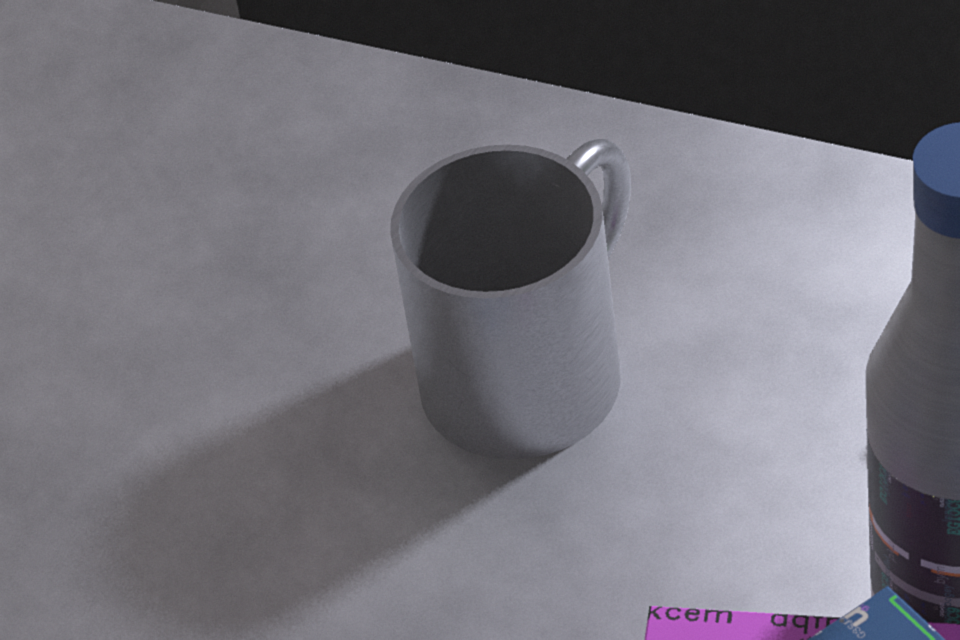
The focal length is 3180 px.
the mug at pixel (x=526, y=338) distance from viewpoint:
1.098 m
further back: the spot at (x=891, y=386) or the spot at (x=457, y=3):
the spot at (x=457, y=3)
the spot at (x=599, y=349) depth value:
1.128 m
